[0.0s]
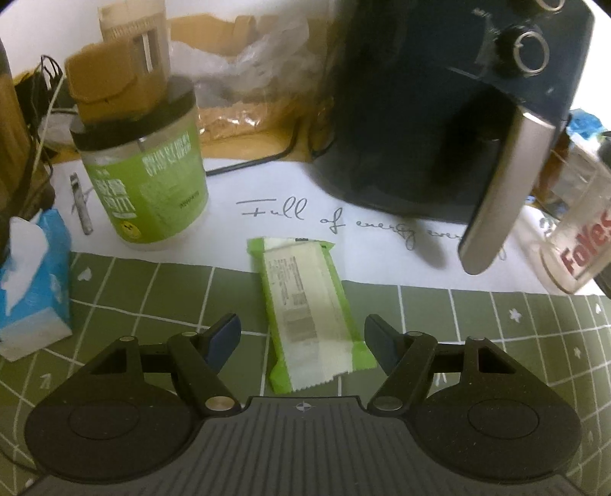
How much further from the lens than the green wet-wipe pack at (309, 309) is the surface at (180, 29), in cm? 20.5
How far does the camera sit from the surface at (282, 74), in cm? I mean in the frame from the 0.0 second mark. 34.1
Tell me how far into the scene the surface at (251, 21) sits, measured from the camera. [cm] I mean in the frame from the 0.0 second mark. 37.1
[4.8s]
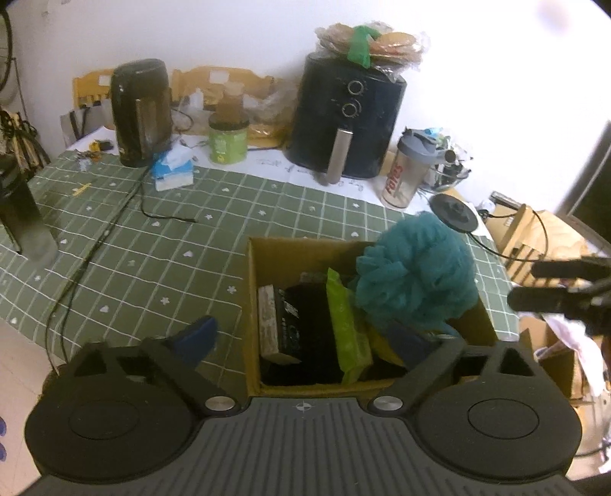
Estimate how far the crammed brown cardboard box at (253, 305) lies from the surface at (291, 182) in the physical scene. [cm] 46.1
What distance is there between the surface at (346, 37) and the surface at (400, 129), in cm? 54.1
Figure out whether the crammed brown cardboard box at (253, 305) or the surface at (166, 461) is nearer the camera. surface at (166, 461)
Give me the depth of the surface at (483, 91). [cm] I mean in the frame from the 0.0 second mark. 14.0
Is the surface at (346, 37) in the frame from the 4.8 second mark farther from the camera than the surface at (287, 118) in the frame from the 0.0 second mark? Yes.
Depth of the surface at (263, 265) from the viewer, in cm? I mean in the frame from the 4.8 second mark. 31.4
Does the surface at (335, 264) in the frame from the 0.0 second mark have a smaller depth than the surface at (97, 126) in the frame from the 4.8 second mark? Yes.
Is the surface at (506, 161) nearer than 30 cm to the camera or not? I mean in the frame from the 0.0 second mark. Yes.
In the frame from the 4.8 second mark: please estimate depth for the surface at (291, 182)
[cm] 65.3
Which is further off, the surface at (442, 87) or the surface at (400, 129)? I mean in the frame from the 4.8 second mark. surface at (400, 129)
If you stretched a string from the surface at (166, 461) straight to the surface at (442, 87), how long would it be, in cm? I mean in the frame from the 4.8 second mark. 107.0
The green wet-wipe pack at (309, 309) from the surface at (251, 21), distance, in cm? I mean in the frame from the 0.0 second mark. 49.7
